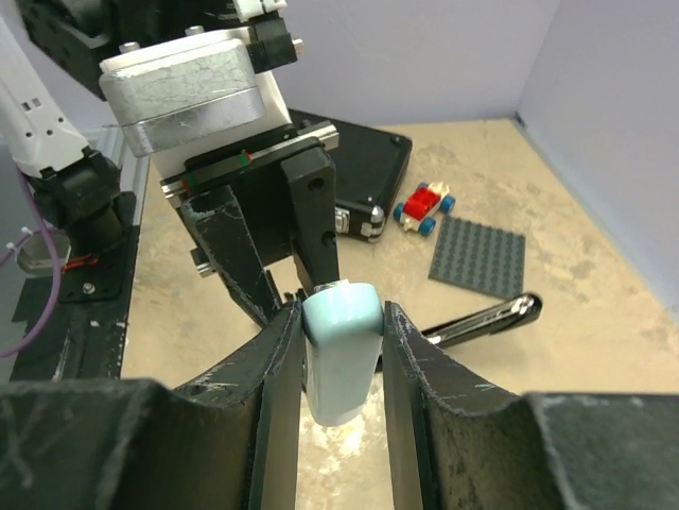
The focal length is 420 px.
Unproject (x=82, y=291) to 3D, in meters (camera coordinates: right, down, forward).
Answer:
(-0.330, 0.037, 0.513)

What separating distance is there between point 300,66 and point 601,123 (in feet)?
1.696

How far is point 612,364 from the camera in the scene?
0.508 meters

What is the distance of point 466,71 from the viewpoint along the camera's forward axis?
0.810m

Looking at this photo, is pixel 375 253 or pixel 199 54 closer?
pixel 199 54

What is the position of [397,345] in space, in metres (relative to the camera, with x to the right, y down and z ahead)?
(0.012, 0.020, 0.101)

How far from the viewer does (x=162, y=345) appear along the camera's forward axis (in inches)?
19.16

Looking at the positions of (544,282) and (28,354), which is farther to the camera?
(544,282)

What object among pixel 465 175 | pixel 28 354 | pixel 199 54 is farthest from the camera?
pixel 465 175

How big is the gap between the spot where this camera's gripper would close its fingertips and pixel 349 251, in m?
0.453

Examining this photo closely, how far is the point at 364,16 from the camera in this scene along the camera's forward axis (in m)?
0.691

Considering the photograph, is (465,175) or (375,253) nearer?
(375,253)

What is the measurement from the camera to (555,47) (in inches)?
30.06

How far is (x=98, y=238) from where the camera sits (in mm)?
535

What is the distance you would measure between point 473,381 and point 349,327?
63mm

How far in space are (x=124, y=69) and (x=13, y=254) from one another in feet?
1.922

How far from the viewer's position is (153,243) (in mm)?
585

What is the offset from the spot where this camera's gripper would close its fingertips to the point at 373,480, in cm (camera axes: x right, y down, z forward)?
(2.7, 19.8, 25.9)

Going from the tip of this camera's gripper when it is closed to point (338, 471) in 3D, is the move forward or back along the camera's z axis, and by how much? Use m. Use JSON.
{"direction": "forward", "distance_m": 0.263}

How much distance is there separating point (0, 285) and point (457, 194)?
660 mm

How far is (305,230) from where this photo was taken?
0.192 m

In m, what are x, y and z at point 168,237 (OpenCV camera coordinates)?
(-0.257, -0.034, 0.595)

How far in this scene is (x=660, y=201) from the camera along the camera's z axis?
0.595 meters

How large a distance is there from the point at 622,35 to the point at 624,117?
0.399 ft

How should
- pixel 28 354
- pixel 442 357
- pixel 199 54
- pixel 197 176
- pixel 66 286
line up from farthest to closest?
pixel 66 286
pixel 28 354
pixel 197 176
pixel 199 54
pixel 442 357

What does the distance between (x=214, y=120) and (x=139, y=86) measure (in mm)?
21

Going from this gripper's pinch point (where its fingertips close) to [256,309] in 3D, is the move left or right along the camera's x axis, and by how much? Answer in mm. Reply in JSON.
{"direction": "left", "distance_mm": 43}
